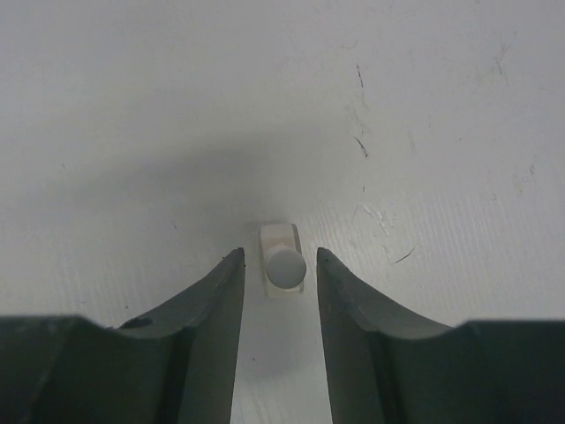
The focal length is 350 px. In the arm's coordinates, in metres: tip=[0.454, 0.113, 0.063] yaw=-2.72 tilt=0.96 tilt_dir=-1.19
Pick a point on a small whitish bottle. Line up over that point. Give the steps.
Small whitish bottle: at (282, 261)
Going straight down, the gripper lands at: (280, 257)
Offset right in the picture: about 0.001 m
Offset up in the picture: about -0.003 m
Picture right, in the arm's axes = (cos(yaw), sin(yaw)) = (cos(-2.72), sin(-2.72)) = (-0.912, -0.409)
Picture up, in the arm's axes = (-sin(yaw), cos(yaw)) = (0.409, -0.912)
Move = offset right * picture right + offset up * picture up = 0.001 * (-0.912, -0.409) + (-0.003) * (0.409, -0.912) = (-0.002, 0.002) m
New position = tip + move = (0.454, 0.113) + (-0.002, 0.002) = (0.452, 0.115) m
Distance to move = sqrt((-0.002)^2 + 0.002^2) = 0.003 m
Already lined up (within 0.02 m)? 0.003 < 0.02, so yes
